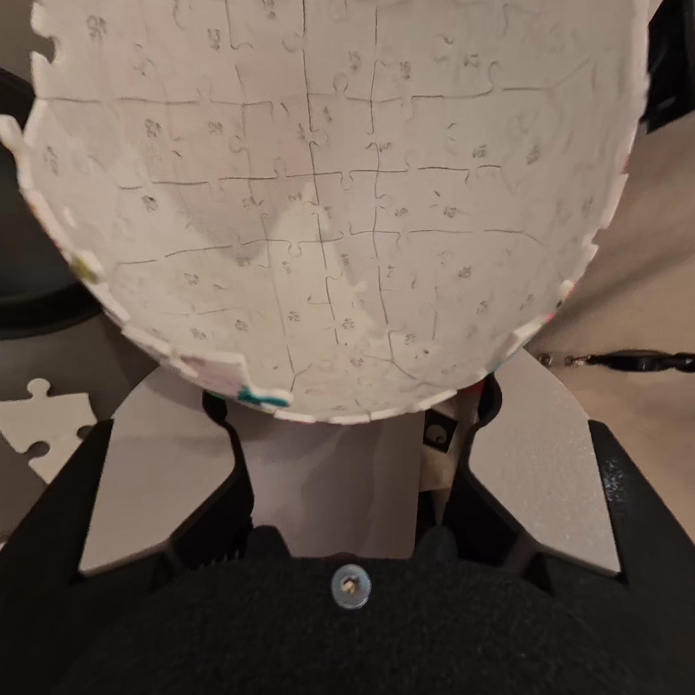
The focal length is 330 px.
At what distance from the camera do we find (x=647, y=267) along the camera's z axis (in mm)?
221

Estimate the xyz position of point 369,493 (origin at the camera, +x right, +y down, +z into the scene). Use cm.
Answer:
(1.5, 9.8, 21.9)

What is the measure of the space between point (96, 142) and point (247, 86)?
0.156ft

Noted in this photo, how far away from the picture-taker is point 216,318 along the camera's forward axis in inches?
4.10

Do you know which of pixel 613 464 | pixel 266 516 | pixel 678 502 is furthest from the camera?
pixel 678 502

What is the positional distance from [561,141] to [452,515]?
0.296 feet

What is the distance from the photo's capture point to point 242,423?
0.165 meters

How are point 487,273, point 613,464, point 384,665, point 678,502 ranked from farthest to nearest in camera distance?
point 678,502, point 487,273, point 613,464, point 384,665

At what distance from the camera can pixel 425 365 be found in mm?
106

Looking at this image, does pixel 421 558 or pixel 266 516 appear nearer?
pixel 421 558

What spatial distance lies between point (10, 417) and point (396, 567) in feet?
0.437

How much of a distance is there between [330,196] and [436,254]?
45mm

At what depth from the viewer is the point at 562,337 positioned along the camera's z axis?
0.812 ft

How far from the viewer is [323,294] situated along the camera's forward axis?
0.443ft

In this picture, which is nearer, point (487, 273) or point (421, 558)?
point (421, 558)

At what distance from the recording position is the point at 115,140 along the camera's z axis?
0.273 feet

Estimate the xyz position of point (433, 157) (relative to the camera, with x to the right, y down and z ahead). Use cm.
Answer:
(2.8, -6.1, 10.8)

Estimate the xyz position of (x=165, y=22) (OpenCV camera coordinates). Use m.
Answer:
(-0.044, -0.079, 0.084)

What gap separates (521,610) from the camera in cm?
4.5

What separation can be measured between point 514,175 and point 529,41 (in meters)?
0.027

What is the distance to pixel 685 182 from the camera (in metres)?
0.218

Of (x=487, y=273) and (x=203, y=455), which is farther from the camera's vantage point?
(x=487, y=273)

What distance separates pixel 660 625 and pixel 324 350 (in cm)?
10.3
